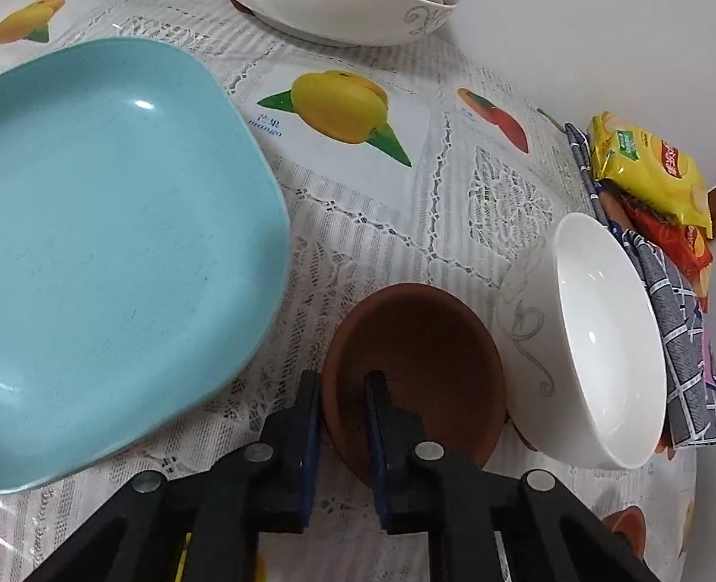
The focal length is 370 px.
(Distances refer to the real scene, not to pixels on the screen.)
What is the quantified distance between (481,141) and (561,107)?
245mm

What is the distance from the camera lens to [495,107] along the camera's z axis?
290 mm

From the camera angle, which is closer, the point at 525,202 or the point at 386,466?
the point at 386,466

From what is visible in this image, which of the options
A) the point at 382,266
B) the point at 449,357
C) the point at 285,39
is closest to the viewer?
the point at 449,357

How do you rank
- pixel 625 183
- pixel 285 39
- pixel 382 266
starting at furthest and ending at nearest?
pixel 625 183, pixel 285 39, pixel 382 266

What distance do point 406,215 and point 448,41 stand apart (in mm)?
291

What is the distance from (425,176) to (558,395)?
0.441ft

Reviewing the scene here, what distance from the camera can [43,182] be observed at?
0.09 meters

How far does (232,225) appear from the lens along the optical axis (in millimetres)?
104

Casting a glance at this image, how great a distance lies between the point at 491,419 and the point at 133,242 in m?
0.14

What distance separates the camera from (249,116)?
154 millimetres

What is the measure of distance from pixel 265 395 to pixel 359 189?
0.338ft

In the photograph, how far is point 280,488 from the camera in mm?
67

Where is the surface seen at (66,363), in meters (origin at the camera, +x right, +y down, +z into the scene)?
(-0.087, 0.022, 0.082)

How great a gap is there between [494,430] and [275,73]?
0.20m

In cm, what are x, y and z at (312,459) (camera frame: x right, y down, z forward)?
(-1.1, 4.1, 8.1)

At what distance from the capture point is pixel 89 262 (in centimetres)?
9.3

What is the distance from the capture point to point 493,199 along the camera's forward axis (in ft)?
0.71

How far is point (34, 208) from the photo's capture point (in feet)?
0.29

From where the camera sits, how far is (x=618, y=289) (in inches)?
6.69

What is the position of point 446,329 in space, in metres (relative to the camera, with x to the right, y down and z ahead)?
(0.032, 0.014, 0.127)

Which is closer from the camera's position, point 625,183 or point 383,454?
point 383,454

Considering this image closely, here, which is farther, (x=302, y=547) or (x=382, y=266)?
(x=382, y=266)
